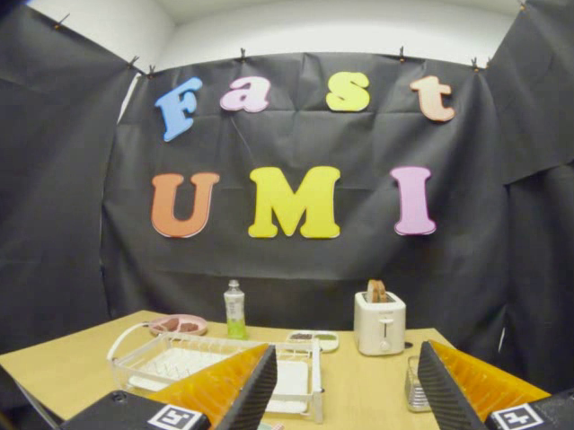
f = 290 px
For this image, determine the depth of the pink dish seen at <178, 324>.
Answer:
Around 0.903 metres
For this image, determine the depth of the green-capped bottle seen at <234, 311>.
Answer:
Around 0.827 metres
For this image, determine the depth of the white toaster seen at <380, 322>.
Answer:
Around 0.679 metres
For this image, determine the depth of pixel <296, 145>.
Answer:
Around 1.186 metres
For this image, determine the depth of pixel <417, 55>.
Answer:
Around 1.214 metres
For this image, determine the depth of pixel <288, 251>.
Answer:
Around 1.114 metres
